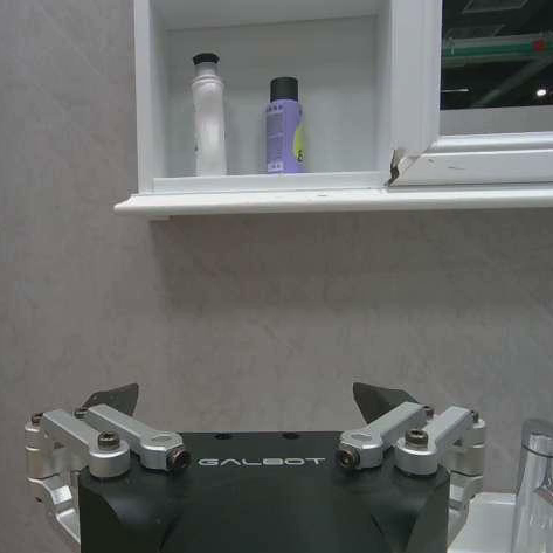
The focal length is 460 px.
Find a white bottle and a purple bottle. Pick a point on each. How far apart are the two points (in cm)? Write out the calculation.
White bottle: pixel (208, 115), depth ≈ 54.3 cm
Purple bottle: pixel (284, 124), depth ≈ 54.7 cm
Difference in the image plane ≈ 9.1 cm
Depth difference = 54.7 - 54.3 = 0.4 cm
Total distance = √(difference in the image plane² + depth difference²) = √(9.1² + 0.4²) = 9.1 cm
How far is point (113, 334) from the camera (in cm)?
65.9
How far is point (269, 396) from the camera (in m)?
0.635
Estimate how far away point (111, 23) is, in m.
0.621
